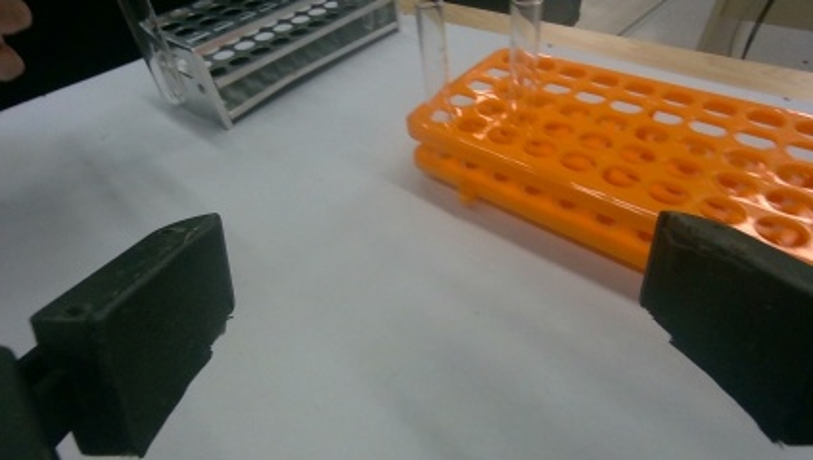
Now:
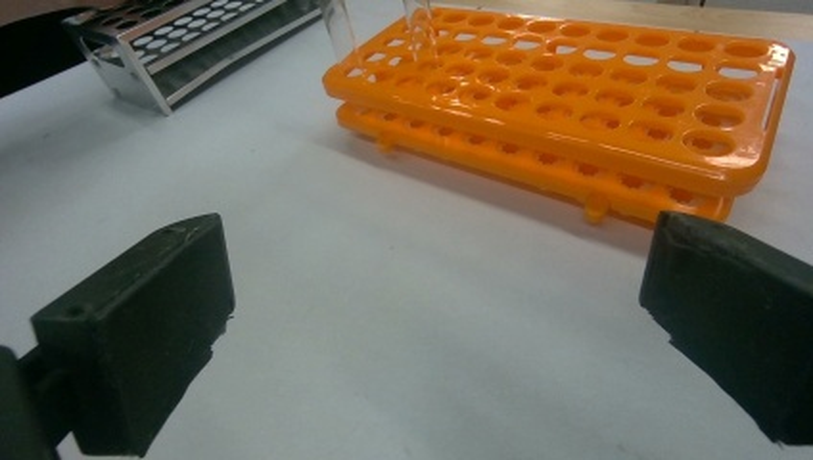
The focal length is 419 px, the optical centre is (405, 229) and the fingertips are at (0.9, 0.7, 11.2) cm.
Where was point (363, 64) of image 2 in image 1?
[449, 107]
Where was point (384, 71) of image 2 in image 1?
[473, 119]
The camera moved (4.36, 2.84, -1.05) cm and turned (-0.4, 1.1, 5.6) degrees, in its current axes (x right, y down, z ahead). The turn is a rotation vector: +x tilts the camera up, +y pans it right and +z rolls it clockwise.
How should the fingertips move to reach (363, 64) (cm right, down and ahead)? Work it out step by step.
In image 1: (449, 107)
Lens distortion: small
With the camera's turn undone = (449, 107) rotated by (0.4, -1.1, -5.6) degrees = (429, 101)
Parallax in x = 429 − 363 = 66 px
Pixels from centre = 429 − 405 = 24 px
Depth = (focal length × move right − pixels from centre × move ahead) ÷ parallax = (419 × 4.36 − 24 × (-1.05)) ÷ 66 = (1826.84 − (-25.2)) ÷ 66 = 1852.04 ÷ 66 = 28.1 cm
Right of the camera = (x − centre x) × depth ÷ focal length = (363 − 405) × 28.1 ÷ 419 = -2.8 cm
Down from the camera = (y − centre y) × depth ÷ focal length = (64 − 229) × 28.1 ÷ 419 = -11.1 cm
Offset = (right, down, depth) − fingertips = (-2.8, -11.1, 28.1) − (0.9, 0.7, 11.2) = (-3.7, -11.8, 16.9) cm
Between the fingers? no
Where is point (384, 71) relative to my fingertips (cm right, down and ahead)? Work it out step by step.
In image 1: (473, 119)
Lens distortion: small
With the camera's turn undone = (473, 119) rotated by (0.4, -1.1, -5.6) degrees = (454, 110)
Parallax in x = 454 − 384 = 70 px
Pixels from centre = 454 − 405 = 49 px
Depth = (focal length × move right − pixels from centre × move ahead) ÷ parallax = (419 × 4.36 − 49 × (-1.05)) ÷ 70 = (1826.84 − (-51.45)) ÷ 70 = 1878.29 ÷ 70 = 26.8 cm
Right of the camera = (x − centre x) × depth ÷ focal length = (384 − 405) × 26.8 ÷ 419 = -1.3 cm
Down from the camera = (y − centre y) × depth ÷ focal length = (71 − 229) × 26.8 ÷ 419 = -10.1 cm
Offset = (right, down, depth) − fingertips = (-1.3, -10.1, 26.8) − (0.9, 0.7, 11.2) = (-2.2, -10.8, 15.6) cm
Between the fingers? no
